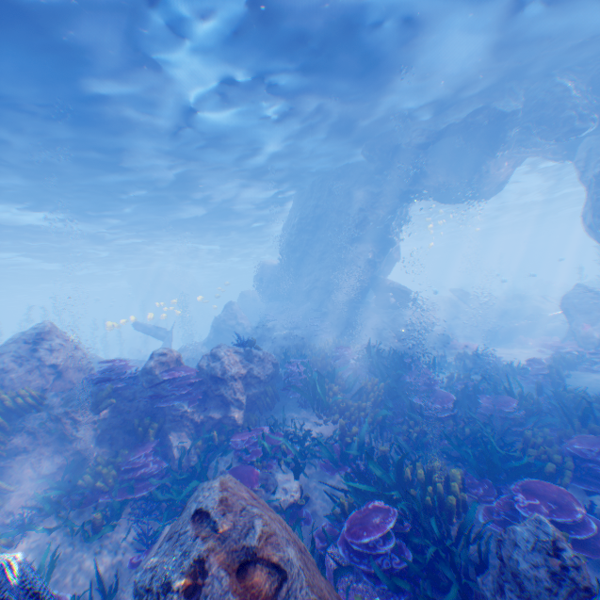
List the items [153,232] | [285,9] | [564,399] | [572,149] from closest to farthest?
1. [285,9]
2. [564,399]
3. [572,149]
4. [153,232]

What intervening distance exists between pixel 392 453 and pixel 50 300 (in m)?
94.0

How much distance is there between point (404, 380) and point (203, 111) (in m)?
13.2

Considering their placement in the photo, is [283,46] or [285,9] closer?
[285,9]

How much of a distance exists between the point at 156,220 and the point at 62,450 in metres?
21.9

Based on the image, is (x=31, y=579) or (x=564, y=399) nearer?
(x=31, y=579)

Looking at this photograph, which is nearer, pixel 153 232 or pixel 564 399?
pixel 564 399

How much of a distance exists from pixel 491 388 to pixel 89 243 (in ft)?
113

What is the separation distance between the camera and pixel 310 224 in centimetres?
2196

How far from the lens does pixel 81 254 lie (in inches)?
1319

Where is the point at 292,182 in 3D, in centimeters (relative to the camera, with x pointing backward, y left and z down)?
(-2084, 53, -816)

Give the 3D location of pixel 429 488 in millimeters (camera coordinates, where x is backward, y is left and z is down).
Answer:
(-5779, -2465, 3600)

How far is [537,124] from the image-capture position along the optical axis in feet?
43.8

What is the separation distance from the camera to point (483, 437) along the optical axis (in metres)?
8.09

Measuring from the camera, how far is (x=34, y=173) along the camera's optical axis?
1561 centimetres

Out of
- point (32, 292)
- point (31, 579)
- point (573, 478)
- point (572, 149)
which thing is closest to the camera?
point (31, 579)

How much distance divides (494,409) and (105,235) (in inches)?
1233

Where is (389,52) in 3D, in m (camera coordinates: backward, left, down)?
(-10.60, -3.15, -8.73)

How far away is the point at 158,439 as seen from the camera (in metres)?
8.06

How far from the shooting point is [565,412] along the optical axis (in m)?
8.62

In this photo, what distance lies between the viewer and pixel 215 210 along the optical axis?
24.6 m

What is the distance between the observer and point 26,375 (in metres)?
8.35

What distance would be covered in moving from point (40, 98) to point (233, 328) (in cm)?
1508
